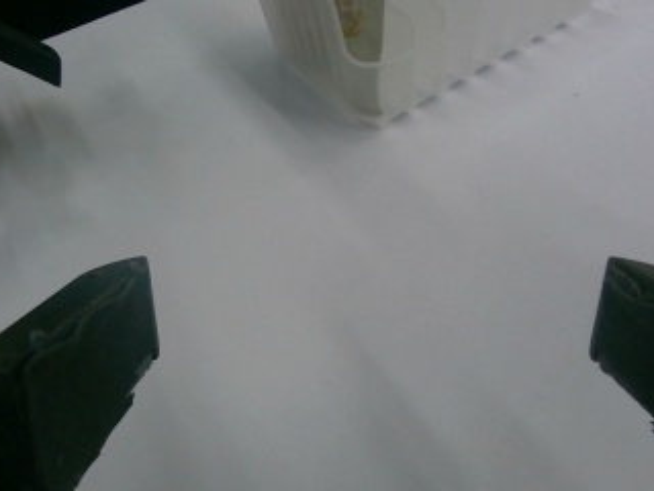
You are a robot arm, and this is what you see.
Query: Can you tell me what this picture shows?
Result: Two dark gripper fingers are held open over a mostly bare white surface, with part of a pale plastic container at the top and a dark object in the upper left corner.
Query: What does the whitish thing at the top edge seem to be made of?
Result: Translucent plastic
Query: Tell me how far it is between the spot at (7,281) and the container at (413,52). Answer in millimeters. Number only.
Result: 263
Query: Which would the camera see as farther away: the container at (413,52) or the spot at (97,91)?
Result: spot at (97,91)
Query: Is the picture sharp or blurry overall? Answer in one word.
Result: Blurry
